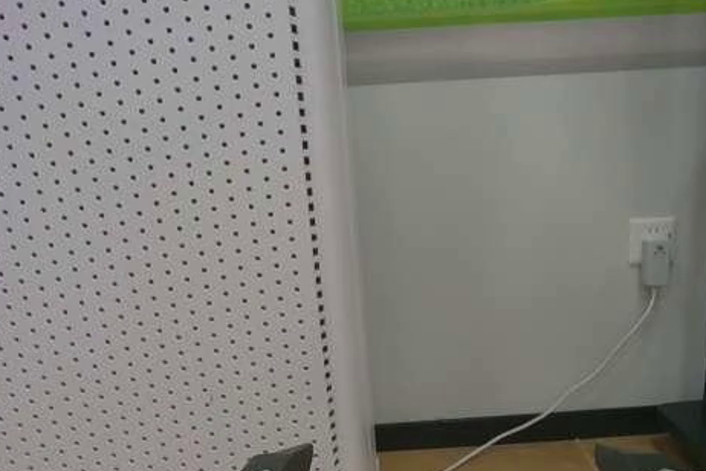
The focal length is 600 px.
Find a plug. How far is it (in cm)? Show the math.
Position in the image: (654, 266)
Opposite edges: (656, 239), (656, 286)
Size in the image = 286 - 239 = 47 px
True size ≈ 8.5 cm
Depth = focal length · true size / size in the image = 600 · 8.5 / 47 = 108.5 cm
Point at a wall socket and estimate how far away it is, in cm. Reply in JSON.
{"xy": [644, 228], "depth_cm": 108.5}
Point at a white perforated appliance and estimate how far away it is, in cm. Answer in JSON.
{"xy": [148, 297], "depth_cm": 56.4}
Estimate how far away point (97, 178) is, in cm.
53.4
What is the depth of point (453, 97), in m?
1.017
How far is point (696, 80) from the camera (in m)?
1.025
